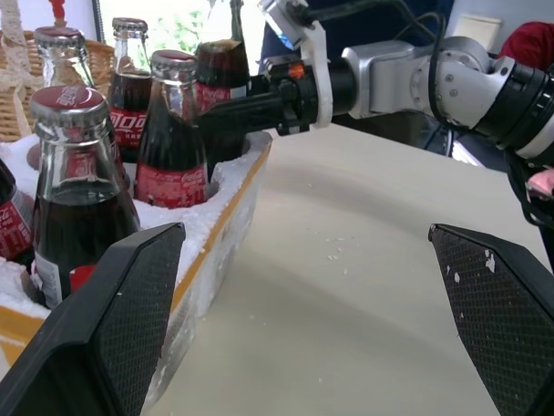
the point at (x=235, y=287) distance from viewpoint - 0.31 metres
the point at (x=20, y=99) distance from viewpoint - 0.38 metres
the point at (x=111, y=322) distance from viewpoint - 0.06 metres
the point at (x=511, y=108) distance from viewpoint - 0.26 metres
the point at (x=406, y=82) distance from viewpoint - 0.29 metres
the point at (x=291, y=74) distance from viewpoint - 0.28 metres
